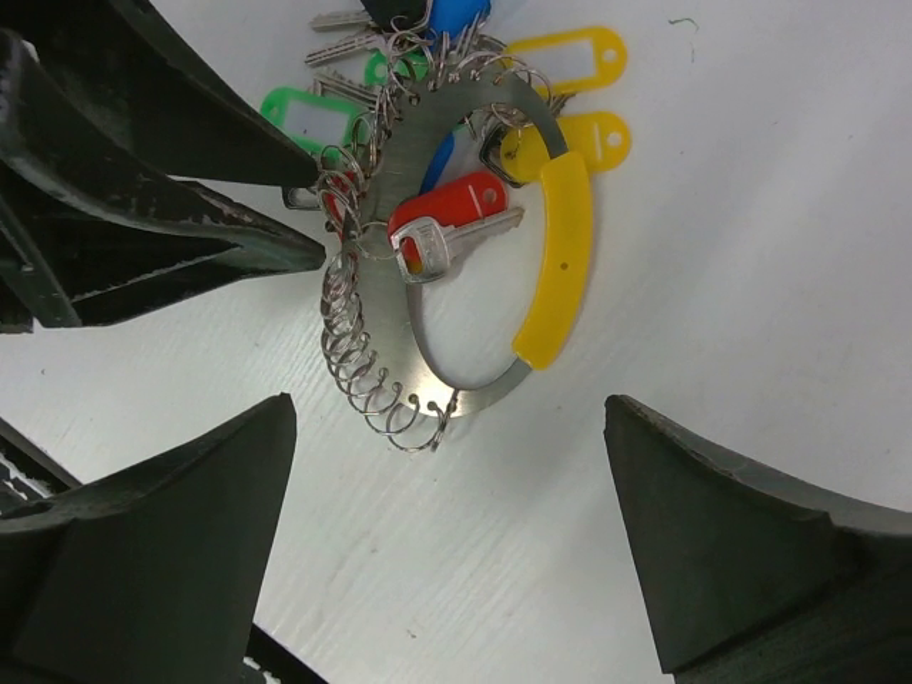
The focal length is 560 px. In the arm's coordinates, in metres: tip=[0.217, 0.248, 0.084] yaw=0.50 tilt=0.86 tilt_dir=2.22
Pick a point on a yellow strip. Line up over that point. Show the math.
Yellow strip: at (543, 335)
Where the gripper would land: (483, 378)
Offset right in the image ~ 0.024 m
Offset up in the image ~ 0.017 m
Image right, in the arm's axes = (cos(yaw), sin(yaw)) = (cos(0.50), sin(0.50)) = (0.878, 0.479)
Image up, in the arm's axes = (-sin(yaw), cos(yaw)) = (-0.479, 0.878)
Move = offset right * image right + offset up * image up = 0.024 * (0.878, 0.479) + 0.017 * (-0.479, 0.878) = (0.013, 0.026) m
New position = tip + move = (0.217, 0.248) + (0.013, 0.026) = (0.230, 0.274) m
Length of the move = sqrt(0.013**2 + 0.026**2) = 0.029 m
Lined up already (within 0.02 m)? 0.029 >= 0.02, so no
